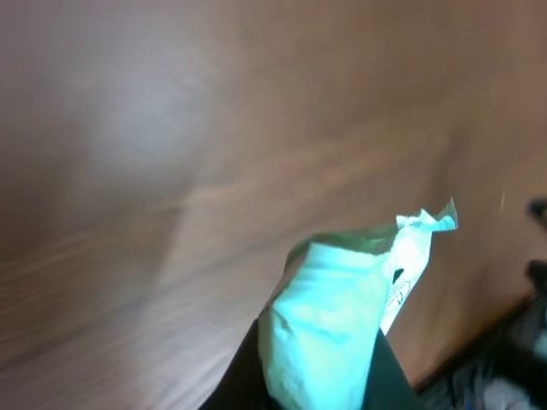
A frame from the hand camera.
Camera-to-point column 122, row 331 range, in inches? Answer in JSON.
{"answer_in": 13.8}
For this image, determine the depth of point column 462, row 190. Measure in inches. Answer in JSON.
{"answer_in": 20.0}
Of point column 100, row 337 and point column 351, row 359, which is a longer way from the camera? Answer in JSON.
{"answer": "point column 100, row 337"}
What depth would a depth sensor at the camera report for point column 517, row 234, in inches? Answer in JSON.
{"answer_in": 22.4}
Judging from the image, how far is point column 517, row 234 from point column 100, row 337, in inches? Answer in JSON.
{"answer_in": 23.7}
does point column 285, row 132 sit further than 40in away from the lens
Answer in JSON.
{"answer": false}
What's the spatial distance between point column 122, row 331 and point column 333, row 198, in inches? Answer in JSON.
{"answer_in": 9.9}
